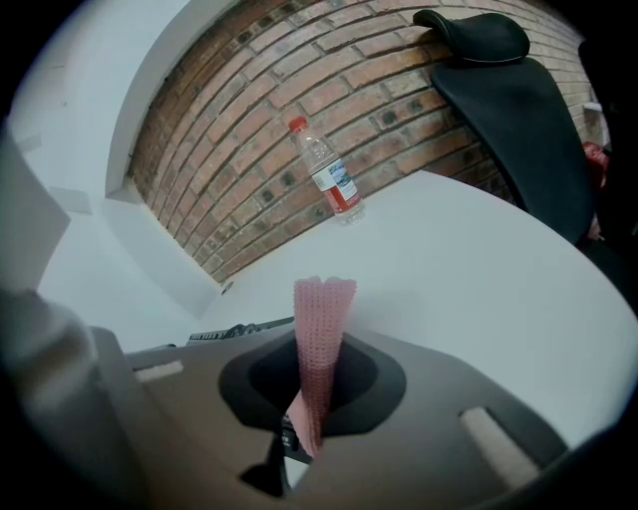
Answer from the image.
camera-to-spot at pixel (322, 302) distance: 2.7 inches
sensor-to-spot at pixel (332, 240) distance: 12.0 inches
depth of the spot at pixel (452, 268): 4.6 inches
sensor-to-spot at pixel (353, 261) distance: 8.5 inches
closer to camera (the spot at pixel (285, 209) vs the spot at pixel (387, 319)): the spot at pixel (387, 319)
